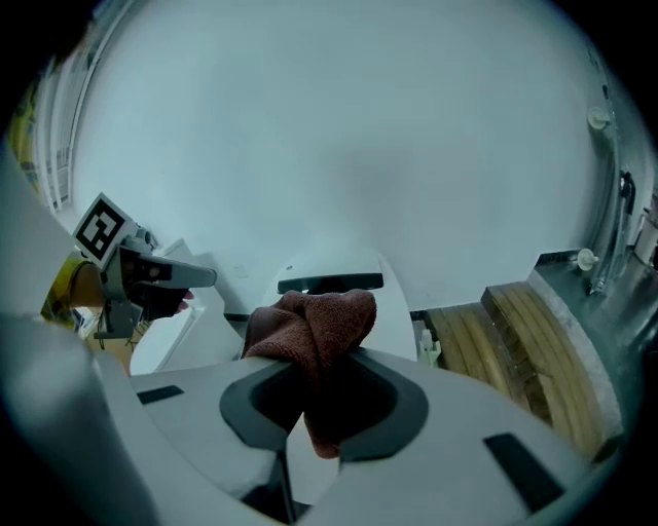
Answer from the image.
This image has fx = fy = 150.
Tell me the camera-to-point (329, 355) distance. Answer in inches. 3in.
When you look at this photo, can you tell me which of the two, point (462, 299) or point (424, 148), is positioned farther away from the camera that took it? Point (462, 299).
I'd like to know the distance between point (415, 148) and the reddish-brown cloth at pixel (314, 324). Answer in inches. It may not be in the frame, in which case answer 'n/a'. They're about 22in apart.
